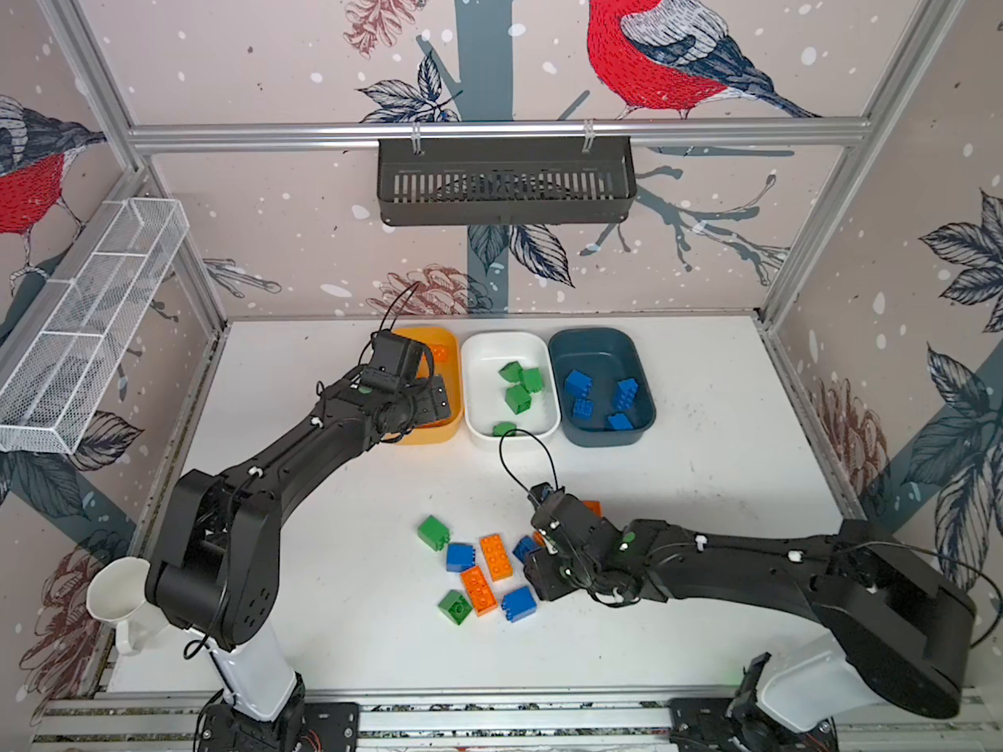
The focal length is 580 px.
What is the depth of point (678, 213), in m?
1.10
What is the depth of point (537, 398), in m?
1.09
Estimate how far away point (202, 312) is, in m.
1.22
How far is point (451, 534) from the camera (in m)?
0.92
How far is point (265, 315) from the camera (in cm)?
126.5
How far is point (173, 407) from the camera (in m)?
1.13
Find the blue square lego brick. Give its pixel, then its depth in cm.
(579, 384), 108.7 cm
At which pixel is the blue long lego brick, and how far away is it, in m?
(626, 390), 1.034 m
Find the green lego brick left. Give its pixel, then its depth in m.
(435, 535), 0.902 m
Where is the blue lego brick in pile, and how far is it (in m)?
(456, 552), 0.895 m
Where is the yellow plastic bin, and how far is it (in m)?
(447, 336), 1.120 m
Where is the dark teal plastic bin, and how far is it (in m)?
(606, 399), 1.086 m
